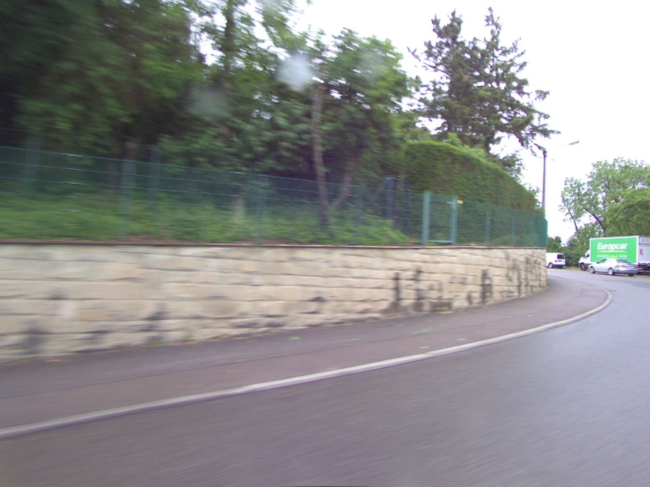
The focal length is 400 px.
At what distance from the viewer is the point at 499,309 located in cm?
1039

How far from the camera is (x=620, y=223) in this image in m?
39.3

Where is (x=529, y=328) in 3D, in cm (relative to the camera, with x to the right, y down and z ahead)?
(420, 168, 813)

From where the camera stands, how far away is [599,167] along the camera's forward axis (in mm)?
51629

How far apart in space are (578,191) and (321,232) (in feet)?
192

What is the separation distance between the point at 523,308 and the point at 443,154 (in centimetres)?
467

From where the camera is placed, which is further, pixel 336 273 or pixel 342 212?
pixel 342 212

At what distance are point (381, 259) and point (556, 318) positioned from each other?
4.33 metres

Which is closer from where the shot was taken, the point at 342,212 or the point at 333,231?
the point at 333,231

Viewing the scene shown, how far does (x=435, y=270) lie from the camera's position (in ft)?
34.1

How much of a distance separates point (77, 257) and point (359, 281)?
17.3ft

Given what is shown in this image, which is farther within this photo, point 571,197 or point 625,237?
point 571,197

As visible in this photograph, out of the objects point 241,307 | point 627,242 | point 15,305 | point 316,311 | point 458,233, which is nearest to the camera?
point 15,305

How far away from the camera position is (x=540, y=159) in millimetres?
25923

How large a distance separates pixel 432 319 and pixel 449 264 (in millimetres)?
2447

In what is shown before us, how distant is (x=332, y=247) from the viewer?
8.33 meters

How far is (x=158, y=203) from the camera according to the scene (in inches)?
306

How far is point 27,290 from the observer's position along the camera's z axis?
569 cm

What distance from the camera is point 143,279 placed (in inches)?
257

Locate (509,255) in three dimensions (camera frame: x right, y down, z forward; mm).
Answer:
(6310, 390, 13579)

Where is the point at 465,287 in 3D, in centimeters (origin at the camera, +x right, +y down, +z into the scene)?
(397, 120, 1126)

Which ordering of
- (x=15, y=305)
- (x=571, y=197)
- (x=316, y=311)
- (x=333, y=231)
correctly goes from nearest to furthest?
(x=15, y=305) < (x=316, y=311) < (x=333, y=231) < (x=571, y=197)

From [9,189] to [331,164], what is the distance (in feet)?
23.4
